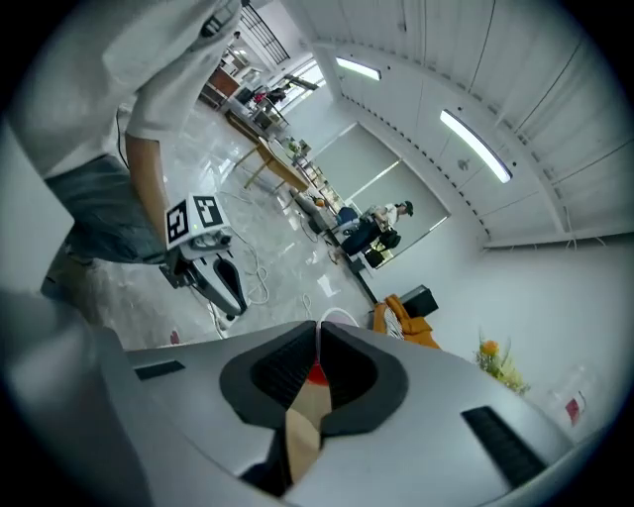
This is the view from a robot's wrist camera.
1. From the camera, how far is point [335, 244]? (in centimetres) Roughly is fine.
I'd estimate 353 centimetres.
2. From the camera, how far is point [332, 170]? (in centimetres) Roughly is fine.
I'd estimate 392 centimetres.
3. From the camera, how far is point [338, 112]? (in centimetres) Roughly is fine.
I'd estimate 369 centimetres.
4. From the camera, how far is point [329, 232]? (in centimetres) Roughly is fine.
I'd estimate 354 centimetres.
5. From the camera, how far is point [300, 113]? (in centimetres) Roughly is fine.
I'd estimate 420 centimetres.
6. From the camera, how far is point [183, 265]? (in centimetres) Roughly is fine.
I'd estimate 19 centimetres.
